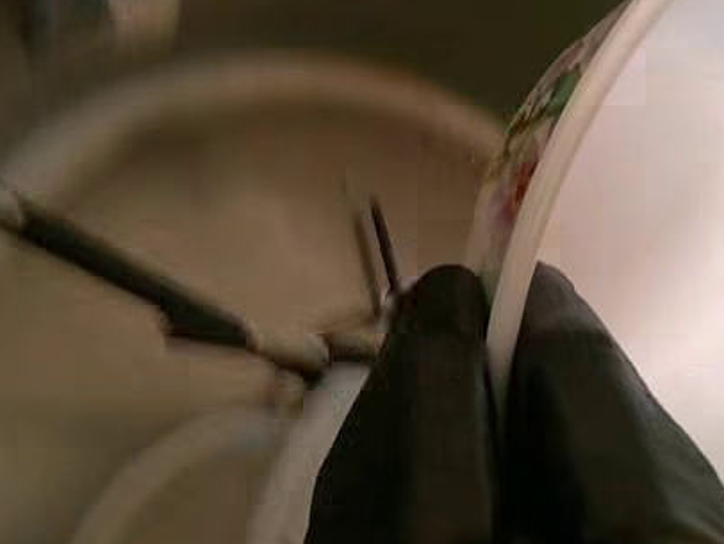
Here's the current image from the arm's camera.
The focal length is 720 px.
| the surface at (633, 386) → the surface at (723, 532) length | 0.014 m |
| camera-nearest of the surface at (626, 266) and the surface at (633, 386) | The surface at (633, 386) |
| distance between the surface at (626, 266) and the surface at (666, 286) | 0.012 m |
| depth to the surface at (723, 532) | 0.059 m |
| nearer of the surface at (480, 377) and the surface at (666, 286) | The surface at (480, 377) |
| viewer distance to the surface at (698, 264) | 0.142 m |
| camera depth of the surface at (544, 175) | 0.068 m |
